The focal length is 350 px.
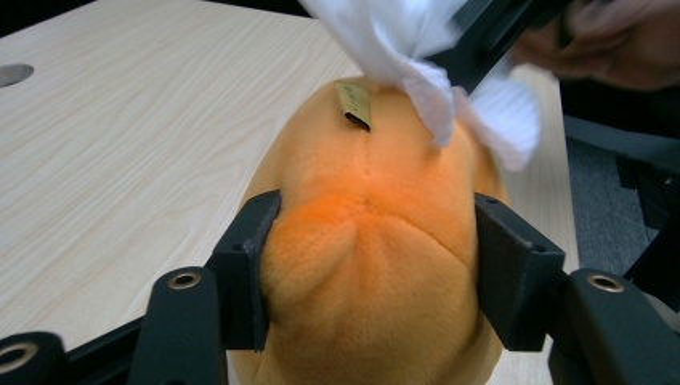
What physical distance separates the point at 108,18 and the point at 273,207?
502mm

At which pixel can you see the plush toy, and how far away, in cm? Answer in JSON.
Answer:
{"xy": [369, 241], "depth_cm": 7.6}

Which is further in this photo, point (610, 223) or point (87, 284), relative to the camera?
point (610, 223)

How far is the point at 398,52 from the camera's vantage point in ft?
0.33

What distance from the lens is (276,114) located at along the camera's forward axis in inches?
11.89

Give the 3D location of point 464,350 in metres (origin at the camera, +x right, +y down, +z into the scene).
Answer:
(0.029, 0.037, 0.082)

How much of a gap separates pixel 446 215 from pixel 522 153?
0.05 m

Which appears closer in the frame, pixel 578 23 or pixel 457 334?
pixel 457 334

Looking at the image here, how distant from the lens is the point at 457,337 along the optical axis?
3.11 inches

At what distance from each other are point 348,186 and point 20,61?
45.3 cm

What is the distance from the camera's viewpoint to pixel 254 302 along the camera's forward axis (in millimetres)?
72

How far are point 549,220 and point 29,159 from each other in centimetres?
37.5

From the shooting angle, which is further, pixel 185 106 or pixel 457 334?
pixel 185 106

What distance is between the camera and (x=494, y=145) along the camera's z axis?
11.7cm

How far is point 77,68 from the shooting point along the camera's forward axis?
0.35m

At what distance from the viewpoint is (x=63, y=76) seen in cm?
34.1

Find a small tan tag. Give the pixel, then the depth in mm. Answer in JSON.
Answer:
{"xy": [355, 101], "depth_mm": 94}

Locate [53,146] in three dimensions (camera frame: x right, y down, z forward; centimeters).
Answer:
(-22.3, -3.6, 26.9)

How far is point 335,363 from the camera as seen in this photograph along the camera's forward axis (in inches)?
2.97
